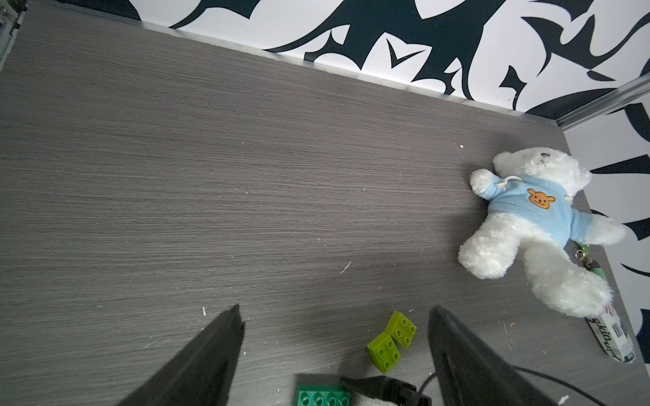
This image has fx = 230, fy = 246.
(1) Quick one: is the green brick at (382,348) under 1.8 cm wide?
Solution: no
